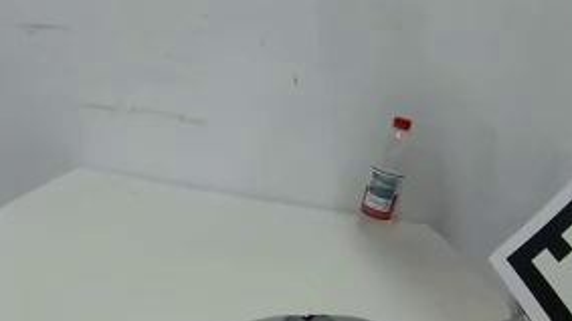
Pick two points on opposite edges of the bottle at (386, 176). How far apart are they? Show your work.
Real size ≈ 20.0 cm
Endpoints: (375, 219), (403, 117)
Apparent size = sqrt((403 - 375)^2 + (219 - 117)^2) = 106 px
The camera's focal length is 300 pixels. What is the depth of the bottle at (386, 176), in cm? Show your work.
Depth = focal length * real size / apparent size = 300 * 20.0 / 106 = 56.6 cm
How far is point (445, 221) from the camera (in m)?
0.72
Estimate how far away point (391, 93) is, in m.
0.64
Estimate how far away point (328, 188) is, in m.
0.67
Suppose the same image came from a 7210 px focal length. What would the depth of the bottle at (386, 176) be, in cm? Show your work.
Depth = focal length * real size / apparent size = 7210 * 20.0 / 106 = 1360.4 cm
